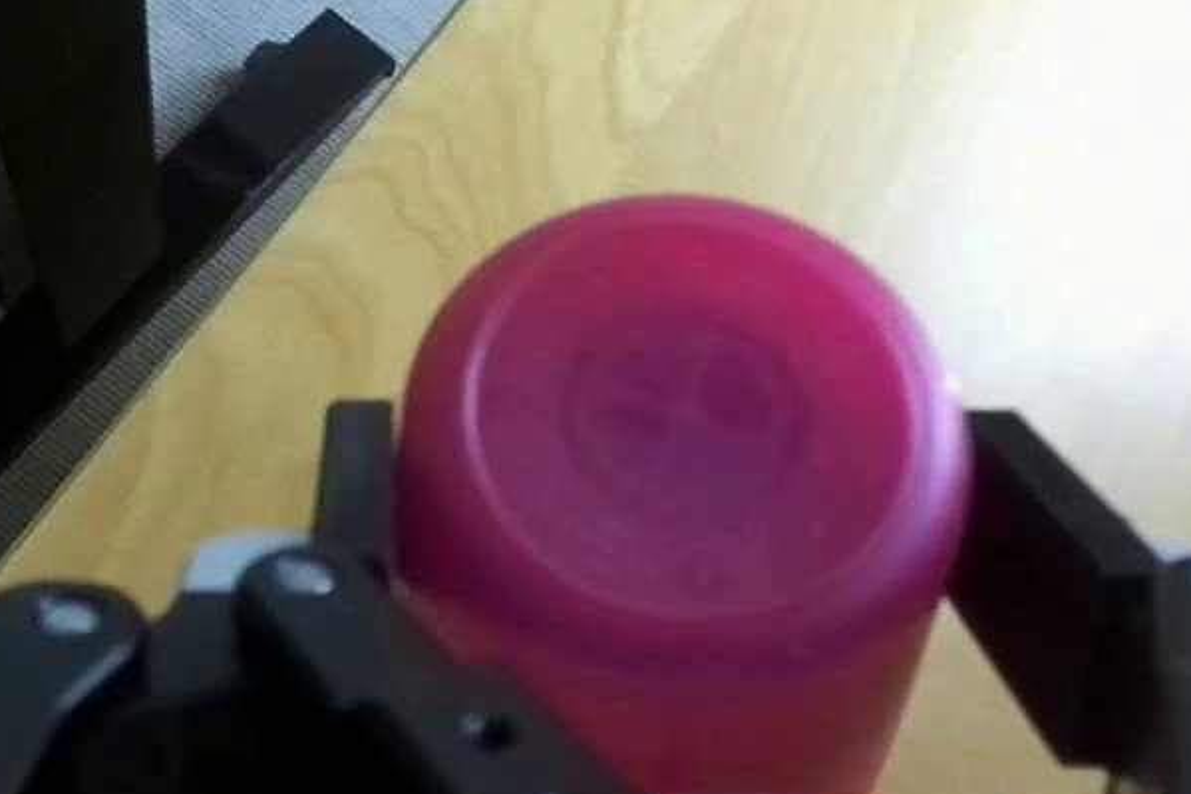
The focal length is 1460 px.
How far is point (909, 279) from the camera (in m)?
0.413
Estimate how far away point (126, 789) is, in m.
0.113
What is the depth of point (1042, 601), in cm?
13.8
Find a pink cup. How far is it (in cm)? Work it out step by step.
Position in the image: (684, 452)
Endpoints: (407, 401), (943, 583)
Size in the image = √((943 - 407)² + (583 - 401)²) = 566 px
Actual size ≈ 5.7 cm
Distance = focal length · actual size / size in the image = 1460 · 5.7 / 566 = 14.7 cm
